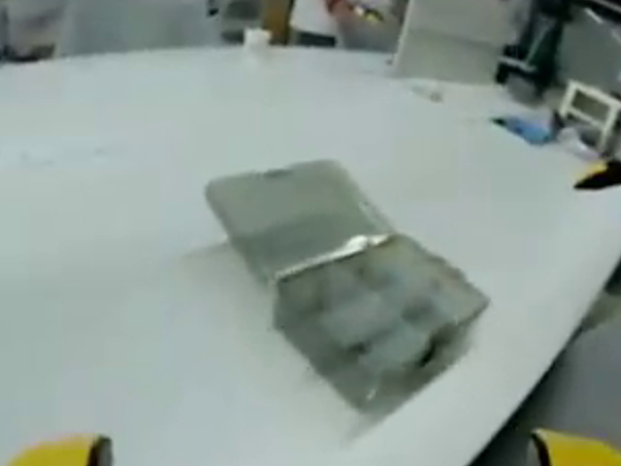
Operator: What's the straight distance from point (161, 427) over to point (197, 454), in millimeters?
Robot: 31 mm
Operator: Is the camera closer to point (349, 444) than to point (438, 50)?
Robot: Yes
Operator: which one is more distant point (324, 52) or point (613, 392)
Robot: Point (324, 52)
